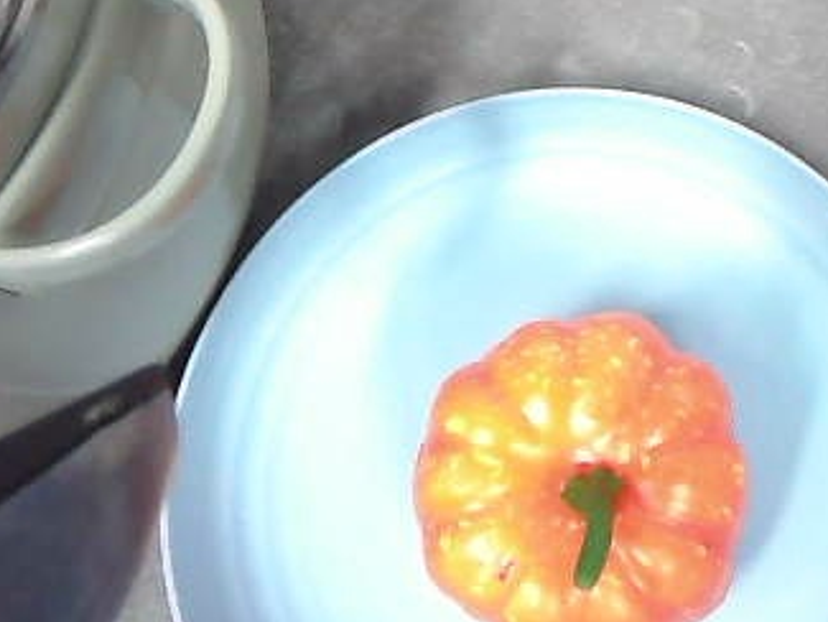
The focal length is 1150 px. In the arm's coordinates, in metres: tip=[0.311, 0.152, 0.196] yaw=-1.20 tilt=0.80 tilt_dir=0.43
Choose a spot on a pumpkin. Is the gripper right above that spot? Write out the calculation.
Pumpkin: at (584, 480)
Where the gripper would land: (604, 532)
Gap right in the image ≈ -0.005 m
Gap up in the image ≈ 0.010 m
Image right, in the arm's axes = (cos(yaw), sin(yaw)) = (cos(-1.20), sin(-1.20)) = (0.362, -0.932)
Image up, in the arm's axes = (-sin(yaw), cos(yaw)) = (0.932, 0.362)
Move = gap right × image right + gap up × image up = -0.005 × (0.362, -0.932) + 0.010 × (0.932, 0.362) = (0.008, 0.008) m
New position = tip + move = (0.311, 0.152) + (0.008, 0.008) = (0.319, 0.160) m
Length of the move = √(0.008² + 0.008²) = 0.011 m
Lined up (within 0.02 m)? 0.011 < 0.02, so yes
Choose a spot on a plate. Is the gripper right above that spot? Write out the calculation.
Plate: at (816, 307)
Where the gripper would land: (604, 532)
Gap right in the image ≈ 0.056 m
Gap up in the image ≈ 0.065 m
Image right, in the arm's axes = (cos(yaw), sin(yaw)) = (cos(-1.20), sin(-1.20)) = (0.362, -0.932)
Image up, in the arm's axes = (-sin(yaw), cos(yaw)) = (0.932, 0.362)
Move = gap right × image right + gap up × image up = 0.056 × (0.362, -0.932) + 0.065 × (0.932, 0.362) = (0.081, -0.029) m
New position = tip + move = (0.311, 0.152) + (0.081, -0.029) = (0.392, 0.123) m
Length of the move = √(0.081² + (-0.029)²) = 0.086 m
Lined up (within 0.02 m)? 0.086 ≥ 0.02, so no
